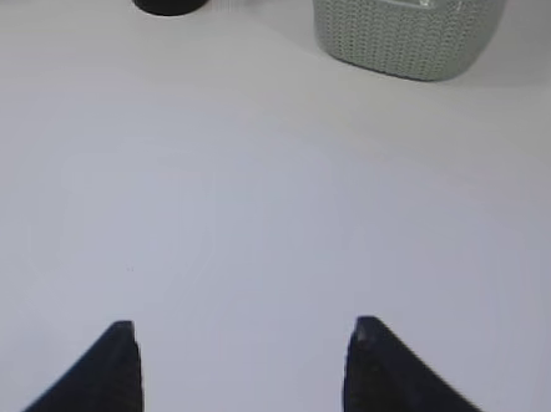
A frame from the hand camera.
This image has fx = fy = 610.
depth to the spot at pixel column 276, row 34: 0.560 m
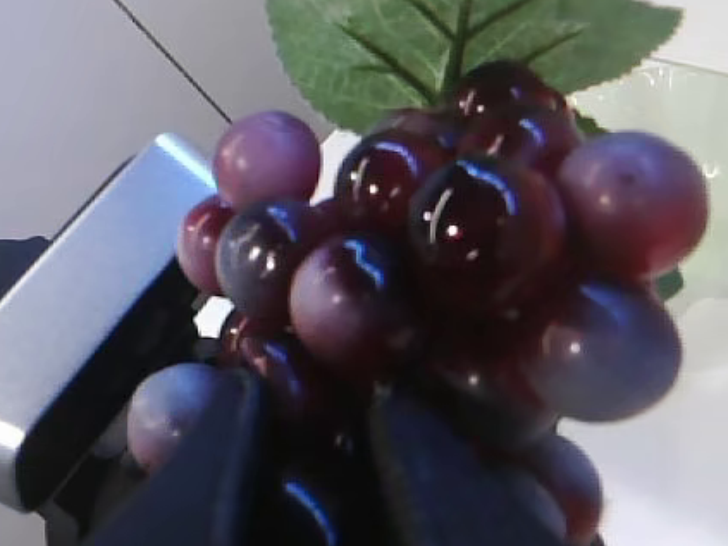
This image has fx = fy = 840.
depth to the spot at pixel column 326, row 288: 0.103 m
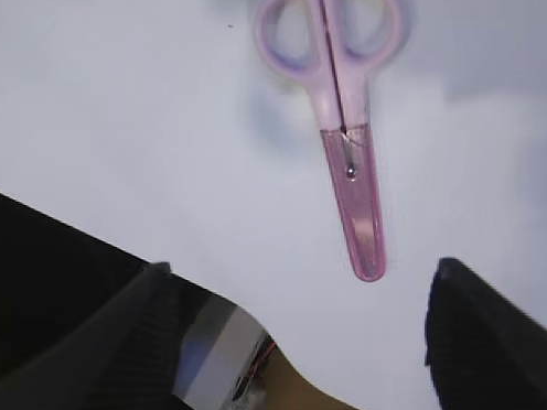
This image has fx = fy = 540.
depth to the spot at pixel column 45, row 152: 0.239 m
